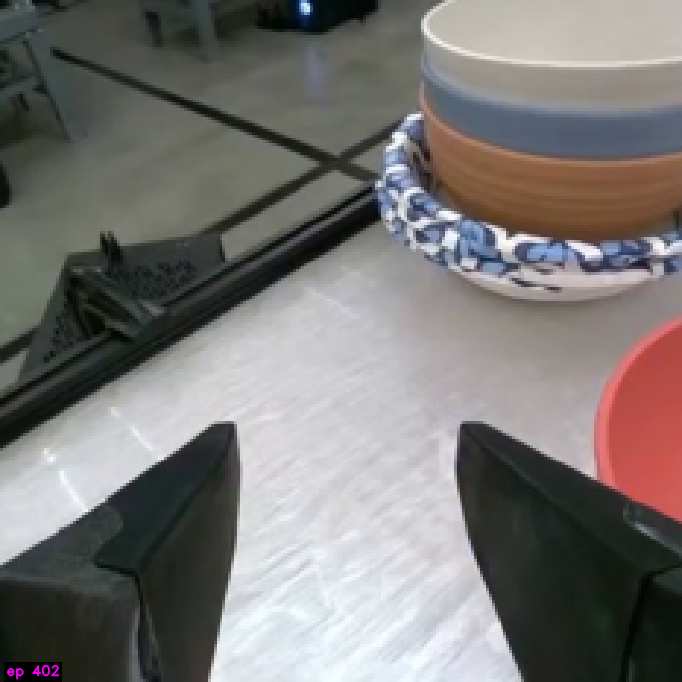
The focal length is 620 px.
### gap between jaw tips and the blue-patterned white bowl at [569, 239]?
around 21.7cm

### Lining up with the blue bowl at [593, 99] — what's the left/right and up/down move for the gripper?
10.9cm to the right; 6.3cm up

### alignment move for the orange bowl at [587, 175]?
11.5cm to the right; 3.4cm up

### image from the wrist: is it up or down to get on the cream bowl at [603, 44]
up

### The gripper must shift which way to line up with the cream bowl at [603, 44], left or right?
right

